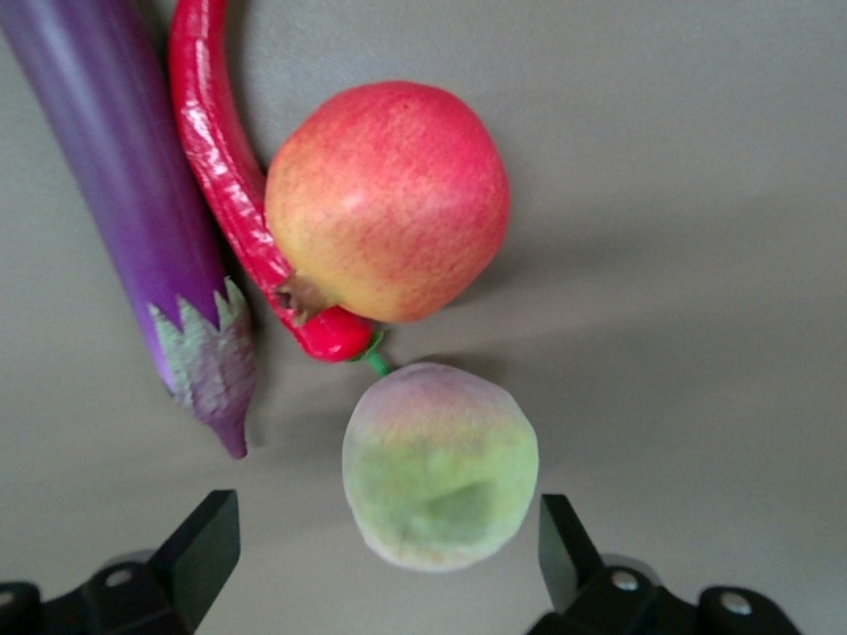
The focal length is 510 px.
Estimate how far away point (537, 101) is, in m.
0.206
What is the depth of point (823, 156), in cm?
21.5
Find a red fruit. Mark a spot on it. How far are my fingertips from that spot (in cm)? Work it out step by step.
Where the fingertips would meet: pixel (393, 506), depth ≈ 16.4 cm
Red fruit: pixel (387, 197), depth ≈ 14.6 cm
Forward = object depth − fingertip depth = 14.6 − 16.4 = -1.8 cm
Right of the fingertips ≈ -0.1 cm
Down from the fingertips ≈ -9.5 cm
Straight-line distance = √(forward² + right² + down²) = √((-1.8)² + (-0.1)² + (-9.5)²) = 9.7 cm
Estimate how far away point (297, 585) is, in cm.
27.0
